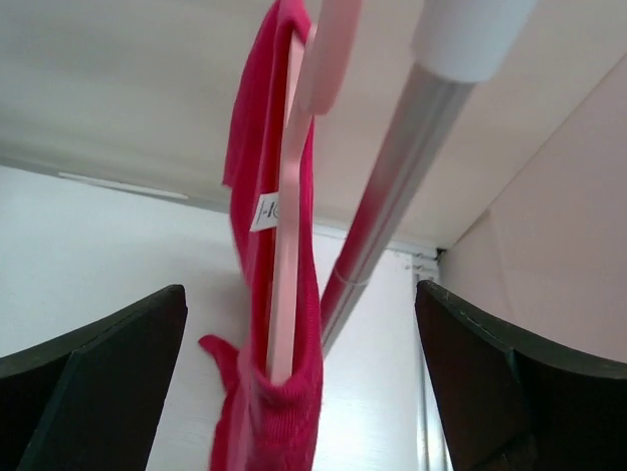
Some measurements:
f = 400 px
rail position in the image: (395, 196)
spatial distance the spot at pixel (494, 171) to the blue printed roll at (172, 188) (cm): not visible
